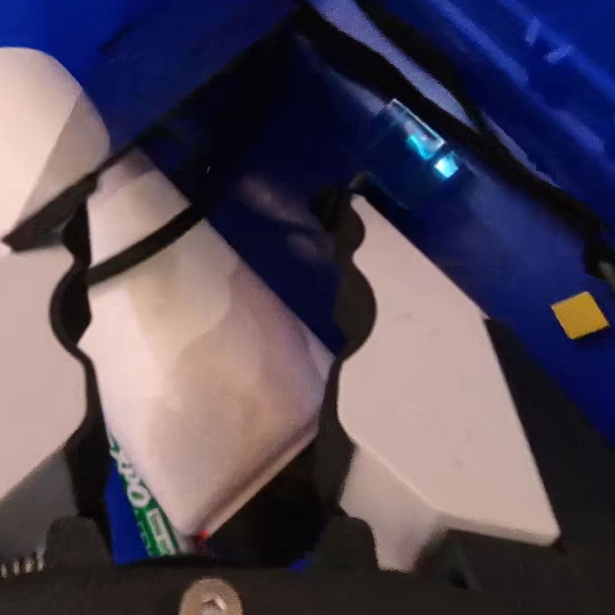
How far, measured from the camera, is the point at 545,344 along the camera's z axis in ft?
0.57

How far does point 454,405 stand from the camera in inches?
3.21

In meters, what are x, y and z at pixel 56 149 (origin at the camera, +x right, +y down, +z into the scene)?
(-0.082, -0.051, 0.151)

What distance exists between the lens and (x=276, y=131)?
0.21 metres

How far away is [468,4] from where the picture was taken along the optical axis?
0.12 m

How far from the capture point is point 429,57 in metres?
0.18

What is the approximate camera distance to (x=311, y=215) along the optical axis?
8.01 inches

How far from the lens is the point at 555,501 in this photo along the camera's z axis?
0.07 meters

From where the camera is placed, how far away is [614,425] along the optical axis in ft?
0.56

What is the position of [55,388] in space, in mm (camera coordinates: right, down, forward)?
(-38, 12, 73)

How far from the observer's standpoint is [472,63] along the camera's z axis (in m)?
0.15
